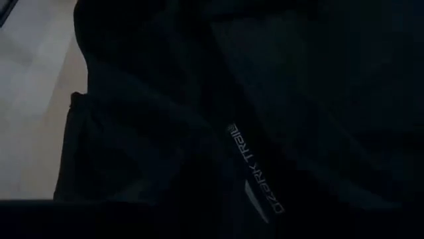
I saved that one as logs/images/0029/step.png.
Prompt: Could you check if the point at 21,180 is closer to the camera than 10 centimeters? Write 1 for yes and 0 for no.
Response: 0

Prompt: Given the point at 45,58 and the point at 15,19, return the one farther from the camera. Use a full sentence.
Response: Of the two, the point at 45,58 and the point at 15,19, the farther is the point at 15,19.

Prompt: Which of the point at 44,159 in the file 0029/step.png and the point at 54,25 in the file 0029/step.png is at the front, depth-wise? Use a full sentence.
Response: Of the point at 44,159 in the file 0029/step.png and the point at 54,25 in the file 0029/step.png, the shallower in depth is the point at 44,159 in the file 0029/step.png.

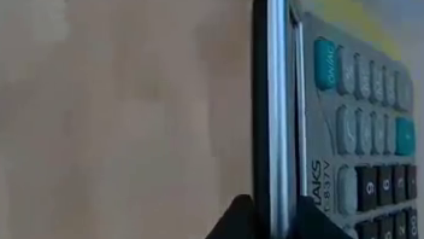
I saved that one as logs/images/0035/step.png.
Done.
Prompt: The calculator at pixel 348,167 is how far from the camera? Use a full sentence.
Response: In camera coordinates, the calculator at pixel 348,167 has a depth of 12.2 centimeters.

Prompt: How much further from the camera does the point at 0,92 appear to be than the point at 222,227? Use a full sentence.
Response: The front-to-back separation from the point at 222,227 back to the point at 0,92 is 33.1 centimeters.

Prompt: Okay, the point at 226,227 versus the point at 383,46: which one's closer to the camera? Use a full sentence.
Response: Of the point at 383,46 and the point at 226,227, the one nearer the lens is the point at 226,227.

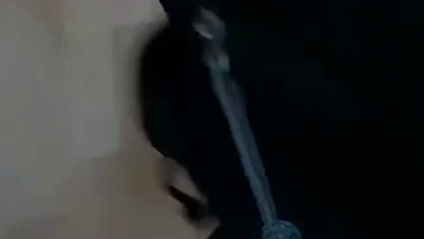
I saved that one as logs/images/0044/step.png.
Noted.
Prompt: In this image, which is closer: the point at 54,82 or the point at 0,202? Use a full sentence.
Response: The point at 54,82 and the point at 0,202 differ in depth, and the closer of them is the point at 0,202.

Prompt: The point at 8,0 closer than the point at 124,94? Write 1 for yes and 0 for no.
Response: 0

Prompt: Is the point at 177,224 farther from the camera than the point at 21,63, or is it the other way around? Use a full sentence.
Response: In terms of distance to the camera, between the point at 177,224 and the point at 21,63 the larger belongs to the point at 21,63.

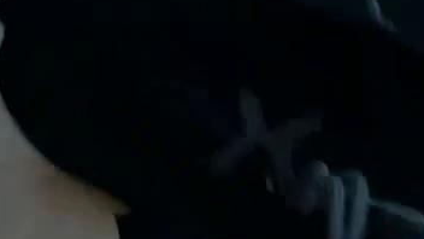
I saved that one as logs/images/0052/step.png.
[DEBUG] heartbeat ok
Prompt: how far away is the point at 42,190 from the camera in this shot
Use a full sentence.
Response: The estimated depth of the point at 42,190 from the camera is 21.4 centimeters.

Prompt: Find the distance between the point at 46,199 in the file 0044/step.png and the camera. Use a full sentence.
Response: The point at 46,199 in the file 0044/step.png sits 27.9 centimeters from the camera.

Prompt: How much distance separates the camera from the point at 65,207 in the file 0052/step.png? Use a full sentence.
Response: The point at 65,207 in the file 0052/step.png is at a depth of 20.9 centimeters.

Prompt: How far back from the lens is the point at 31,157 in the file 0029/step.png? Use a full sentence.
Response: From where the picture was taken, the point at 31,157 in the file 0029/step.png is about 18.6 centimeters away.

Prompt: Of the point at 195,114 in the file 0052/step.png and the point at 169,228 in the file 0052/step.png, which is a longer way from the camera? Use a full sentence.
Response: Between the point at 195,114 in the file 0052/step.png and the point at 169,228 in the file 0052/step.png, the more distant from the lens is the point at 195,114 in the file 0052/step.png.

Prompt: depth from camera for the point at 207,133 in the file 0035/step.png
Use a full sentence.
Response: Along the camera's viewing axis, the point at 207,133 in the file 0035/step.png is 37.4 centimeters out.

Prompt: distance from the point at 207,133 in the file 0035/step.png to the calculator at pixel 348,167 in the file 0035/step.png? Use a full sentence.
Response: The 3D distance between the point at 207,133 in the file 0035/step.png and the calculator at pixel 348,167 in the file 0035/step.png comes to 25.6 centimeters.

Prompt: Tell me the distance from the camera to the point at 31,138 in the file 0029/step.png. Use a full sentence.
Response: The point at 31,138 in the file 0029/step.png appears at a camera distance of 19.7 centimeters.

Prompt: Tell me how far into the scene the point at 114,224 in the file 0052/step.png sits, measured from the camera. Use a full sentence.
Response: The point at 114,224 in the file 0052/step.png has a depth from the camera of 20.3 centimeters.

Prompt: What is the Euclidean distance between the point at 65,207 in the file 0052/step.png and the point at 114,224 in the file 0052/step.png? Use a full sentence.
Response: The estimated distance from the point at 114,224 in the file 0052/step.png to the point at 65,207 in the file 0052/step.png is 2.9 centimeters.

